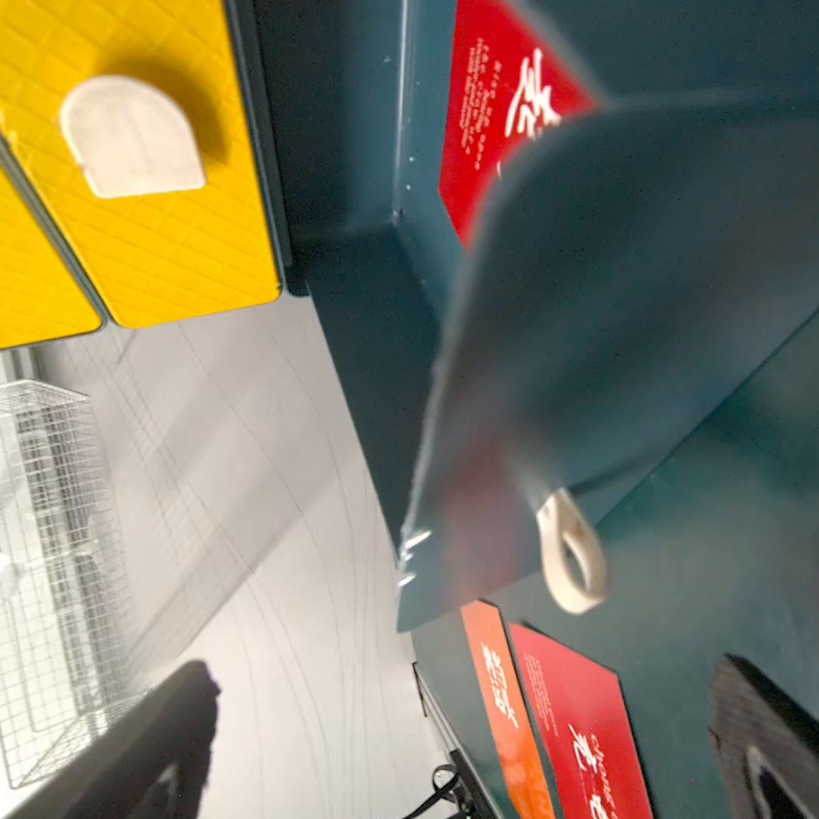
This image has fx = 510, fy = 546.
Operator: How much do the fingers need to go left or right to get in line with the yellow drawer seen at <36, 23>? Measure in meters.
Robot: left by 0.113
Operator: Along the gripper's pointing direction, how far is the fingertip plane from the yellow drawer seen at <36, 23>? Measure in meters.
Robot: 0.102
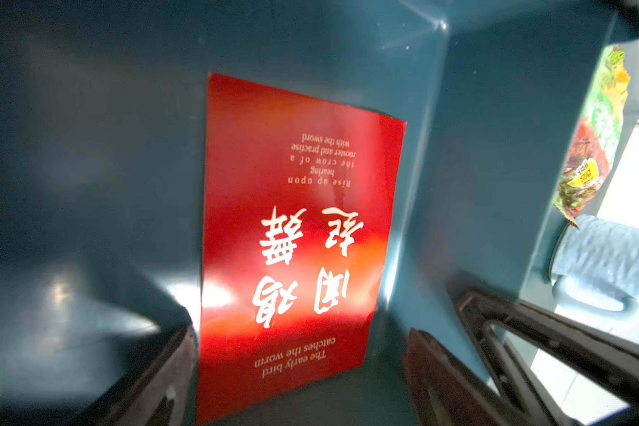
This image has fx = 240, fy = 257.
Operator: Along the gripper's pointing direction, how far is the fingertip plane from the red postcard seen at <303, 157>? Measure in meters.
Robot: 0.035
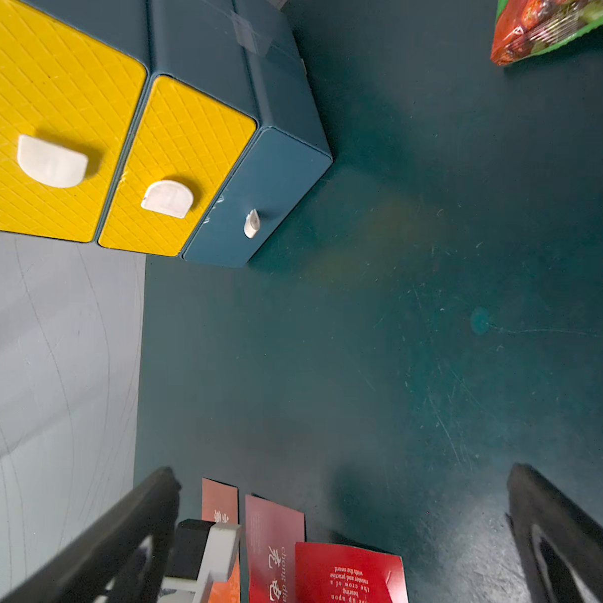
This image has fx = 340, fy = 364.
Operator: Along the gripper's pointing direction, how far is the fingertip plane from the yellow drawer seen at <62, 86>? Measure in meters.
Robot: 0.153
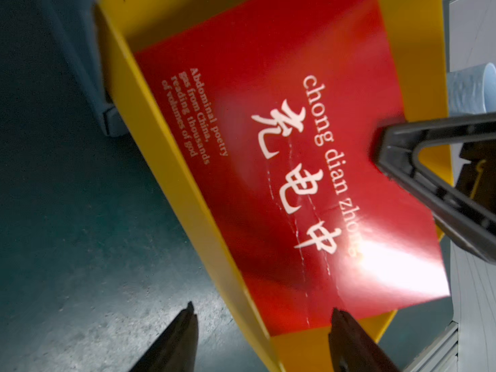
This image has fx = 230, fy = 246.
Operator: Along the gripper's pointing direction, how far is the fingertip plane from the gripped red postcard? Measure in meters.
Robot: 0.038
